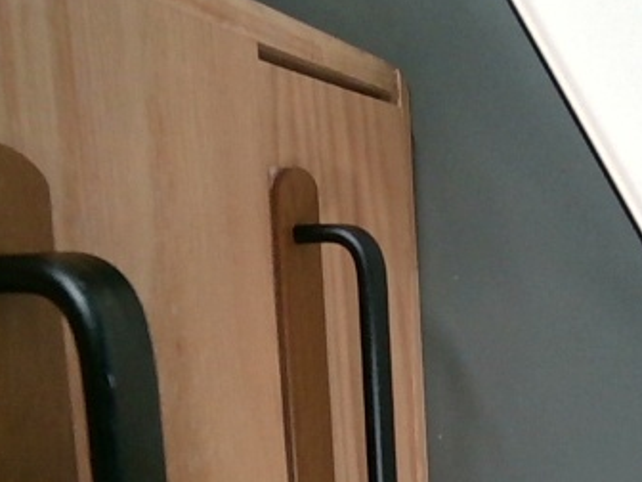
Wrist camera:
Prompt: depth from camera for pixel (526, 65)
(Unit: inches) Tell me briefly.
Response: The depth is 14.4 inches.

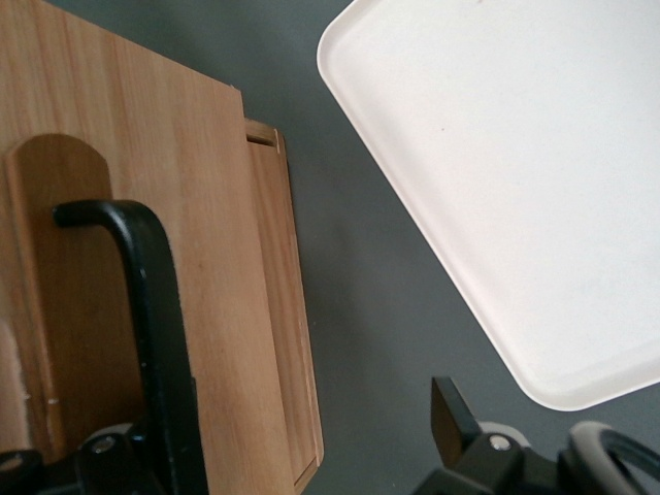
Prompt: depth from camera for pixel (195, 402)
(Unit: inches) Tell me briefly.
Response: The depth is 4.8 inches.

